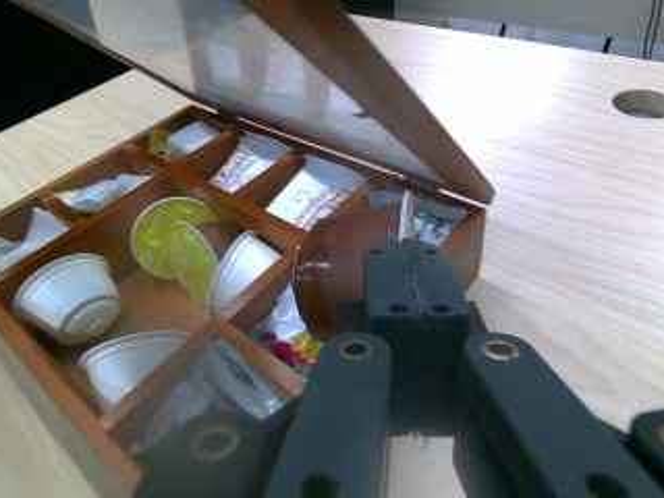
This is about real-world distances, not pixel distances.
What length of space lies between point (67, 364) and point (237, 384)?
137 mm

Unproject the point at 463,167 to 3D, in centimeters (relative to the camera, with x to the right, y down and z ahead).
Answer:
(5.8, -3.6, 19.4)

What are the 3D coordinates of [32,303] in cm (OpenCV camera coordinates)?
(-16.0, 3.0, 25.1)

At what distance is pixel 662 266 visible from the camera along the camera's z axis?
9.73 inches

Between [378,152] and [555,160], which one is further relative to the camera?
[555,160]

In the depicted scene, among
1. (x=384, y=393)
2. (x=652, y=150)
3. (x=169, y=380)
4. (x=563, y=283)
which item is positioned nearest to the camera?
(x=384, y=393)

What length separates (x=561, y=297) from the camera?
24.6 centimetres

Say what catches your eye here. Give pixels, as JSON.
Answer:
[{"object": "brown capsule", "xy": [341, 272]}]

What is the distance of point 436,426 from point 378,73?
95mm

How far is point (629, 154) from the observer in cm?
31.9

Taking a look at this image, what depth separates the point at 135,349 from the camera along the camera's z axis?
0.210 m

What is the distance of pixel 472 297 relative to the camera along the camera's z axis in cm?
25.6

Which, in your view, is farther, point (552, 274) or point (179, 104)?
point (179, 104)

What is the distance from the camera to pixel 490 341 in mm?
72

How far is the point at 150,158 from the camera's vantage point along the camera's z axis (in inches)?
12.77

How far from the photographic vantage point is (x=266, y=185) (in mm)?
284

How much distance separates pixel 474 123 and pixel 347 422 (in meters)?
0.369

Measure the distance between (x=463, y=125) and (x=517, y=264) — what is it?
0.529 feet
